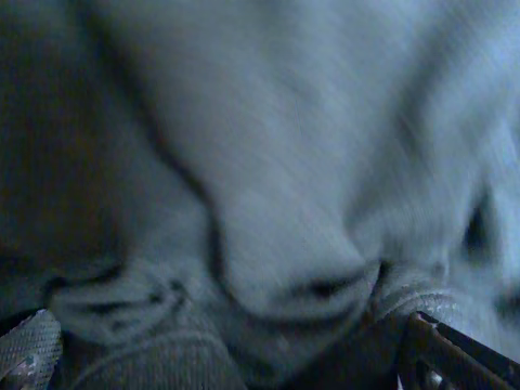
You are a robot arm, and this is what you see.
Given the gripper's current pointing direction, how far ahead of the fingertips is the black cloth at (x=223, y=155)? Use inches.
1.2 inches
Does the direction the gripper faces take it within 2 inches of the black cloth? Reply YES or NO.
YES
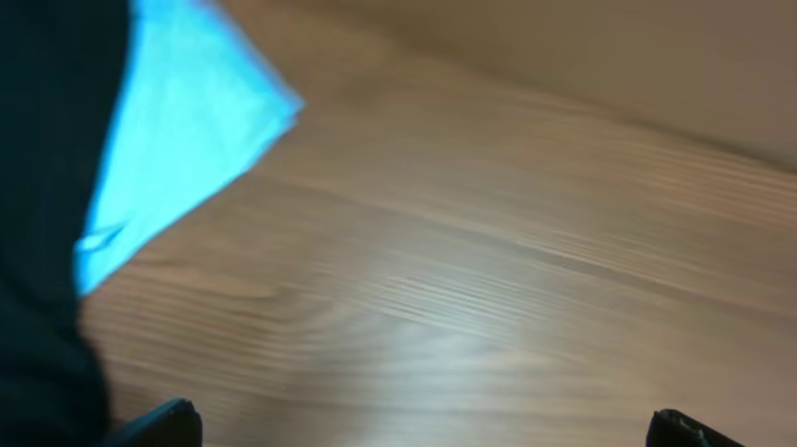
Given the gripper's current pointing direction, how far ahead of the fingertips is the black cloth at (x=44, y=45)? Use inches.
12.1 inches
